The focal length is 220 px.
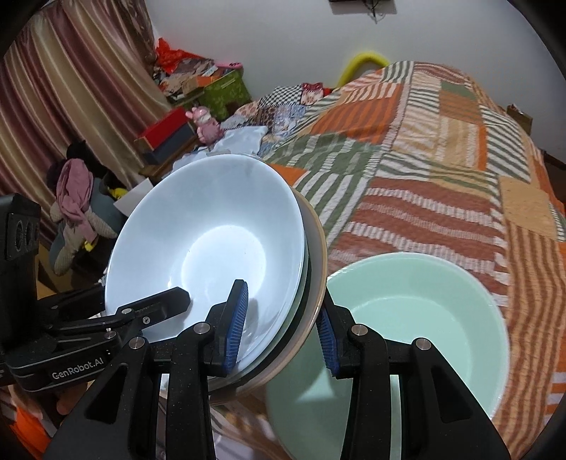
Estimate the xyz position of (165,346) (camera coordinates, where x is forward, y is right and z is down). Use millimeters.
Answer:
(68, -43, 43)

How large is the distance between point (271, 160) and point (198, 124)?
2.405ft

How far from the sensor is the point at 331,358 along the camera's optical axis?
6.9cm

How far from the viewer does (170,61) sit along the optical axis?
4.192ft

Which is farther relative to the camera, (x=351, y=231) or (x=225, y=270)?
(x=351, y=231)

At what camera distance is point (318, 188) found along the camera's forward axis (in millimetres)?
295

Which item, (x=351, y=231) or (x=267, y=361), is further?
(x=351, y=231)

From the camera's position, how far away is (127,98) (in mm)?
1115

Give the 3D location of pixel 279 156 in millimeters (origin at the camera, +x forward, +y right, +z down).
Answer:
(391, 5, -146)

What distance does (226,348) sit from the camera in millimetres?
70

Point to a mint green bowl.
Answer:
[417,318]

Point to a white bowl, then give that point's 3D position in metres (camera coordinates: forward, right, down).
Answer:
[212, 241], at (0.165, -0.049, 0.005)

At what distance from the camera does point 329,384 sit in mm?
131

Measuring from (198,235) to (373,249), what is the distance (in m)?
0.161

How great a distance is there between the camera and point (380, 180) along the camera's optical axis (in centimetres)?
26.6

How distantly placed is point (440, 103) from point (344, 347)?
1.840 ft

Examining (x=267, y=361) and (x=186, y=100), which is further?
(x=186, y=100)

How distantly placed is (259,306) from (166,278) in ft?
0.278

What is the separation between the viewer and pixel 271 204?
0.431 feet
